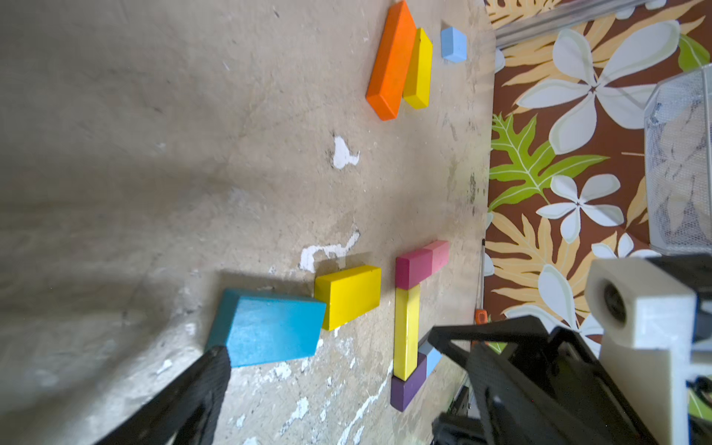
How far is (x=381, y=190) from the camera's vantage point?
0.736 ft

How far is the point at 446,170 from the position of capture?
0.36 meters

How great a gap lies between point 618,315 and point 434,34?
0.31m

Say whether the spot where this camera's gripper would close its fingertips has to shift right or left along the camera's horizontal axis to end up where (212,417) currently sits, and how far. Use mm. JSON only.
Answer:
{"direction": "left", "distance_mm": 48}

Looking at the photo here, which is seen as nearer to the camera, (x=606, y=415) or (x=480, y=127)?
(x=606, y=415)

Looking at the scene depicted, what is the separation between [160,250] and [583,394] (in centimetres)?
22.6

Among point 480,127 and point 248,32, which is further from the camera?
point 480,127

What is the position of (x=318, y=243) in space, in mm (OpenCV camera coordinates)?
(-23, 15, 166)

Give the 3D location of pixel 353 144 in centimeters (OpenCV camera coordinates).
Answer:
(0.0, -5.2, 18.8)

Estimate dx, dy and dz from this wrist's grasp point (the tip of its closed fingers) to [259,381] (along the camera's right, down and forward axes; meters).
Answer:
(-0.052, 0.033, 0.041)

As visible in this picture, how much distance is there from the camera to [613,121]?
520mm

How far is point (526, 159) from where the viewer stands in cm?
61.9

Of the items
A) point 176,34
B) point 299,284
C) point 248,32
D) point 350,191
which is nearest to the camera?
point 176,34

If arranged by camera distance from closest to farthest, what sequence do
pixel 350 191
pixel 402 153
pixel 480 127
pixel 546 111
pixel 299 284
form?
pixel 299 284
pixel 350 191
pixel 402 153
pixel 480 127
pixel 546 111

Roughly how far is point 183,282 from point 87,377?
0.122 ft

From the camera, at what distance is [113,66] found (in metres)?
0.08

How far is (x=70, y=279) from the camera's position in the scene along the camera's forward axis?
0.262 feet

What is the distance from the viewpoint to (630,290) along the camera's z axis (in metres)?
0.11

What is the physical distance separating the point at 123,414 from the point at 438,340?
17.9 centimetres

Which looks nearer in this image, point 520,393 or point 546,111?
point 520,393

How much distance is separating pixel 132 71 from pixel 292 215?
87 millimetres

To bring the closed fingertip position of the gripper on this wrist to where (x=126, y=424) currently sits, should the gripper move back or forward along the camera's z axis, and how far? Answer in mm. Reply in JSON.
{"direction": "back", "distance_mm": 34}

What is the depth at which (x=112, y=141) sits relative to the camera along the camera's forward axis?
0.281 ft

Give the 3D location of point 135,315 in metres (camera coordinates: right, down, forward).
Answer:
(-0.082, 0.034, 0.093)

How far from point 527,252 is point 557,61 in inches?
16.68

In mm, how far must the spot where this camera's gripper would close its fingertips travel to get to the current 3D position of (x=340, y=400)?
130

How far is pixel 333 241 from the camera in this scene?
0.581 feet
